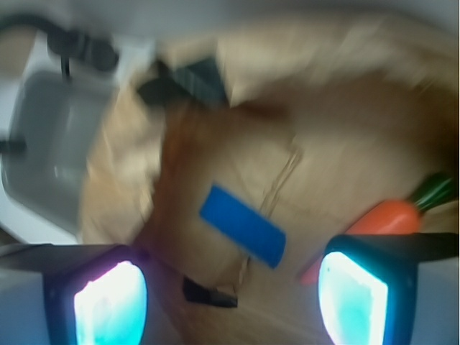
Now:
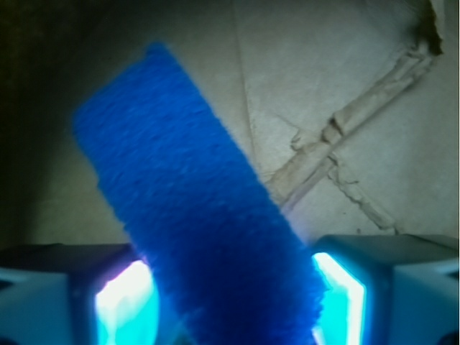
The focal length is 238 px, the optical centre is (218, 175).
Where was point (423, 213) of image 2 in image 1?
[313, 204]
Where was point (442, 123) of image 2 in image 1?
[313, 171]
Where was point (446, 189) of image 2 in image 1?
[320, 194]
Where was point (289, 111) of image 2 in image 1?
[258, 184]
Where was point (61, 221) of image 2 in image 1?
[192, 243]
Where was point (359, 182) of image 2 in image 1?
[288, 200]
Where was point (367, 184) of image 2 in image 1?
[291, 200]
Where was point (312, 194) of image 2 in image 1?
[274, 209]
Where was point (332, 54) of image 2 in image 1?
[267, 158]
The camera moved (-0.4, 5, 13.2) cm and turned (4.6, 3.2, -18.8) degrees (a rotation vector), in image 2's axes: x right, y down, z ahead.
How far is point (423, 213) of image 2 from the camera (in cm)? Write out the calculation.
In image 1: (313, 204)
Lens distortion: too large to triangulate
Estimated depth: about 6.2 cm
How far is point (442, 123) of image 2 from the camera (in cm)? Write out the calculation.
In image 1: (313, 171)
Lens distortion: too large to triangulate
Estimated depth: about 6.3 cm
